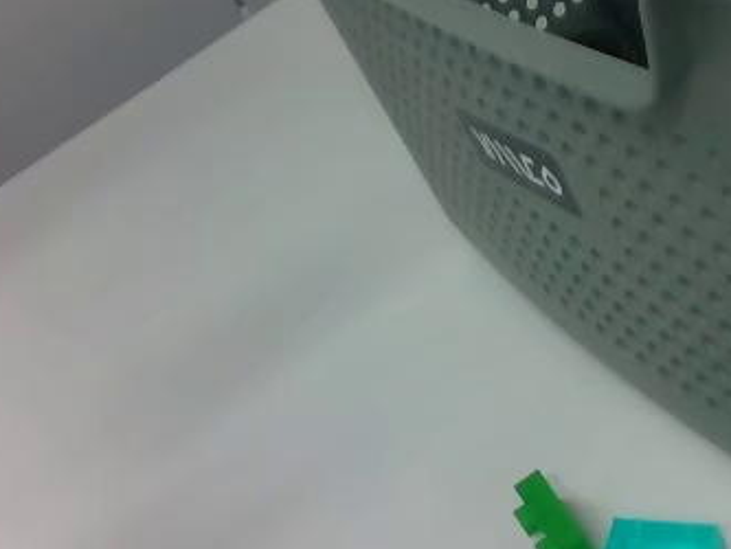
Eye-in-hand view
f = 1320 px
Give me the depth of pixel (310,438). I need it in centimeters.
~48.1 centimeters.
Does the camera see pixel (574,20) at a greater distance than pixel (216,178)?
No.
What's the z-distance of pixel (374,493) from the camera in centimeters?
~44.6 centimeters.
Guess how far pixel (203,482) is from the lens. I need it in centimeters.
~49.2 centimeters.
